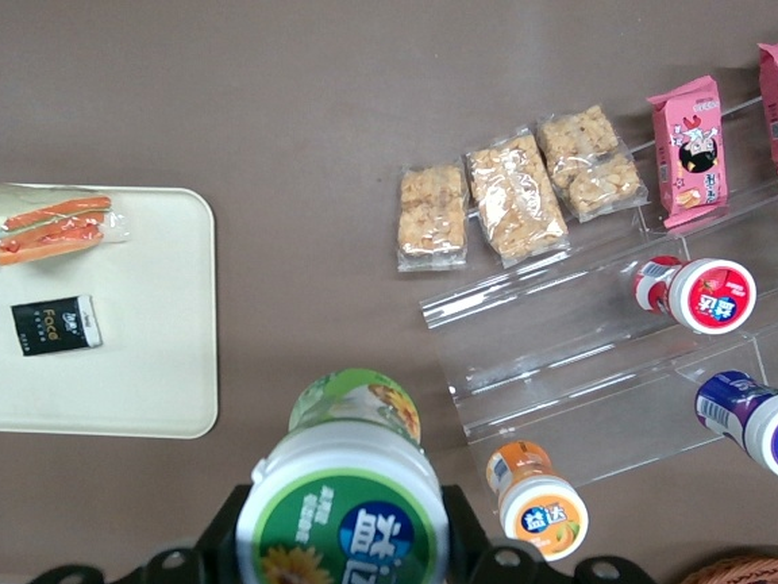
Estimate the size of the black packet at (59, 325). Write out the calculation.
True size ~ 7.7 cm
Edges: (16, 332), (95, 320)
Size in the image = sqrt((95 - 16)**2 + (332 - 320)**2) = 80 px
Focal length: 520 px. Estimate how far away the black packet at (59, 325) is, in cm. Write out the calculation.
Distance from the camera = focal length * true size / size in the image = 520 * 7.7 / 80 = 50.0 cm
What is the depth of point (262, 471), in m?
0.13
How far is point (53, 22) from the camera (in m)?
0.52
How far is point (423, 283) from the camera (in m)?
0.55
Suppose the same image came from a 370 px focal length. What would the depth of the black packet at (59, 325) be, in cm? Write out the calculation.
Distance from the camera = focal length * true size / size in the image = 370 * 7.7 / 80 = 35.6 cm
